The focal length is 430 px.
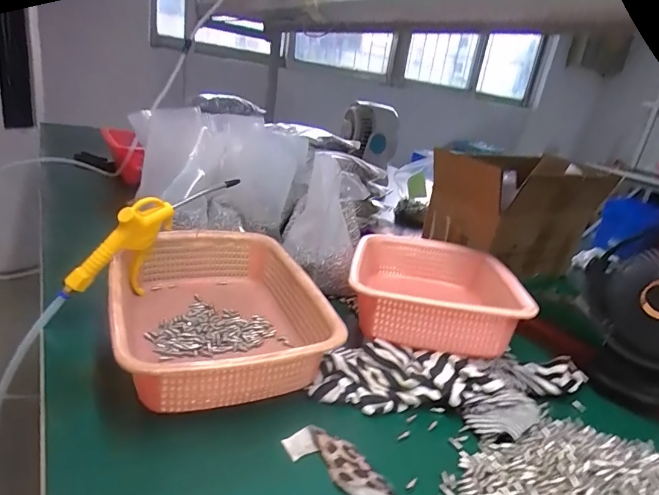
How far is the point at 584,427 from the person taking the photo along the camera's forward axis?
461 millimetres

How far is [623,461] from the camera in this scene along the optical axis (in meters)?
0.410

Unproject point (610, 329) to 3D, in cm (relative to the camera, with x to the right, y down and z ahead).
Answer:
(34.1, 10.0, 52.5)

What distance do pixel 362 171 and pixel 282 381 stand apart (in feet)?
2.068

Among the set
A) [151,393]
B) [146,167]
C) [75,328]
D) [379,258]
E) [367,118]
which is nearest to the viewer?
[151,393]

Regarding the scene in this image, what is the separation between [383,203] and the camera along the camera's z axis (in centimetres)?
116.3

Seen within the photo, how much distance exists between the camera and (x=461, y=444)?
0.421 metres

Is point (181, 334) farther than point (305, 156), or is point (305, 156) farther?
point (305, 156)

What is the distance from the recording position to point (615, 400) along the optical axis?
520 millimetres

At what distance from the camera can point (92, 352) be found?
1.669ft

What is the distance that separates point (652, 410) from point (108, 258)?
0.650 m

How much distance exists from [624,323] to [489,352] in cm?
16.8

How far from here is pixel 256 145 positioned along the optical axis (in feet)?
2.393

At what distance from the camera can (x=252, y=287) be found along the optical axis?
647 millimetres

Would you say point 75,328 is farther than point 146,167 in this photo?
No

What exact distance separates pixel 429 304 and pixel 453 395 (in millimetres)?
96

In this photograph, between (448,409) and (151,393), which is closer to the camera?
(151,393)

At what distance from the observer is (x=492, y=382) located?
466mm

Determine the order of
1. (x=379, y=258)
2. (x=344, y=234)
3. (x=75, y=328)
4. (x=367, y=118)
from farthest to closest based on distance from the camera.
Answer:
(x=367, y=118) → (x=379, y=258) → (x=344, y=234) → (x=75, y=328)

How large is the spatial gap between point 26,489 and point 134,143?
69.8cm

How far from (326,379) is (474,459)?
15.9 cm

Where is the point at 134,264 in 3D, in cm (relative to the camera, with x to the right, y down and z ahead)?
(-23.9, 2.0, 53.2)

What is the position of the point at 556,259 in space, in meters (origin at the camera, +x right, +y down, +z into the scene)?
(0.452, 0.023, 0.865)
